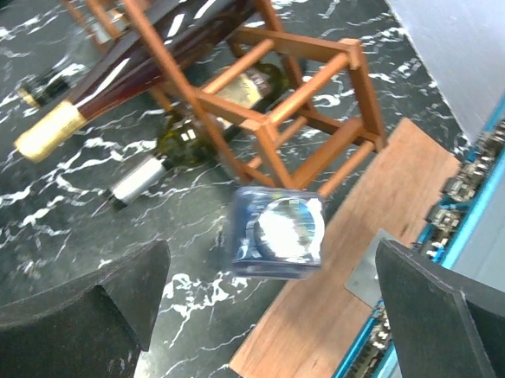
If the gripper moved sideways into the gold foil cap near column 63, row 120, which side of the gripper, right or left, would lead into the contact, as the camera sees it?
=> Left
From the camera's view, which way would the bottle near column 208, row 14 have to be slid to move it toward the gripper, left or right?
=> Right
In pixel coordinates, is x of the bottle near column 208, row 14 minus x of the gold foil cap near column 63, row 120 positive or negative?
=> Positive
In pixel coordinates where y counts downward from the top row, which of the gold foil cap near column 63, row 120 or the bottle near column 208, row 14 has the larger y value?
=> The gold foil cap
